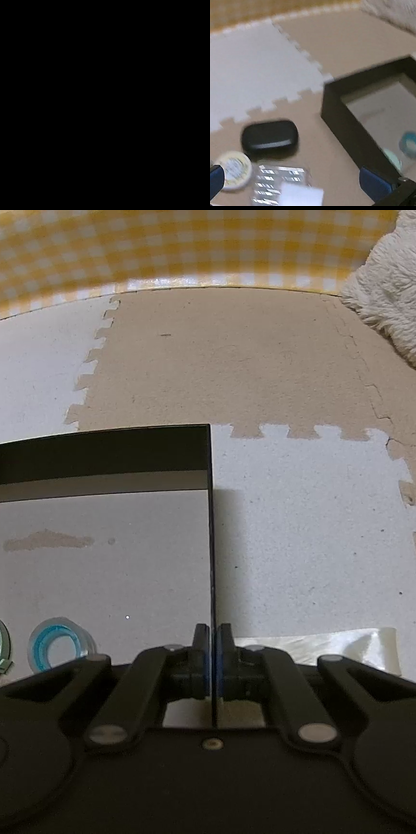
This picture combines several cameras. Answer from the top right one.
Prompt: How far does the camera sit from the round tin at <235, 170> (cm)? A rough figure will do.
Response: Approximately 24 cm

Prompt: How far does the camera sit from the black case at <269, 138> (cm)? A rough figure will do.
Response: Approximately 26 cm

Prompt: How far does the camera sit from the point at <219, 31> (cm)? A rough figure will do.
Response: Approximately 49 cm

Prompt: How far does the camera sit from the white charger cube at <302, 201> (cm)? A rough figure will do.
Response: Approximately 20 cm

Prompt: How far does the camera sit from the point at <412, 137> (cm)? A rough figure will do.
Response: Approximately 30 cm

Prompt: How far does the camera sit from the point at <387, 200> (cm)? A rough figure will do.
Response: Approximately 7 cm

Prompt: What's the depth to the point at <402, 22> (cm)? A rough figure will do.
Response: Approximately 57 cm

